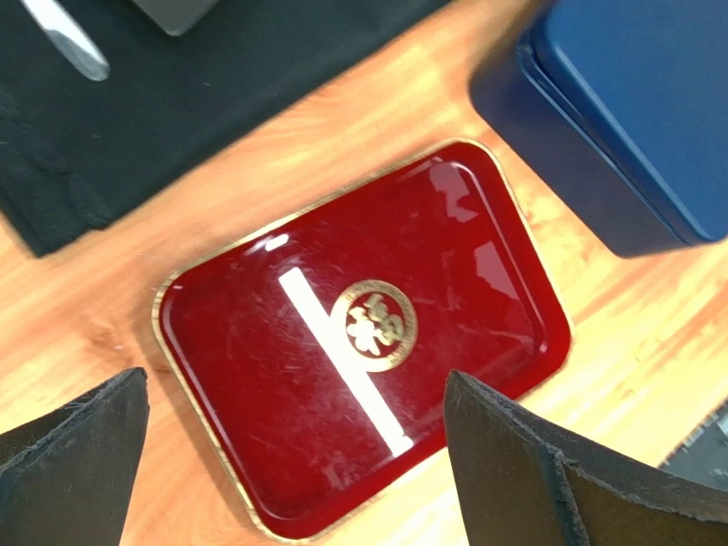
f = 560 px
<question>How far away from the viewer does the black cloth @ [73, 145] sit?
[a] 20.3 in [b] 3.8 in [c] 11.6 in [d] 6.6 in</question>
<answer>c</answer>
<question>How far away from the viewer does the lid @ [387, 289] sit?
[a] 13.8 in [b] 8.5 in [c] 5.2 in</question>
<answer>a</answer>
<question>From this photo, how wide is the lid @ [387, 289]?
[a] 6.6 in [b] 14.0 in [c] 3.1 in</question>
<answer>a</answer>
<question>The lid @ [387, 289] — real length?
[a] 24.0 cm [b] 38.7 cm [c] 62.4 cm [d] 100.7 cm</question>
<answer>a</answer>
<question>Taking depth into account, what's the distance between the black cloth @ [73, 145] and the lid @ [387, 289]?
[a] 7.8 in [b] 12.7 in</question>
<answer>a</answer>
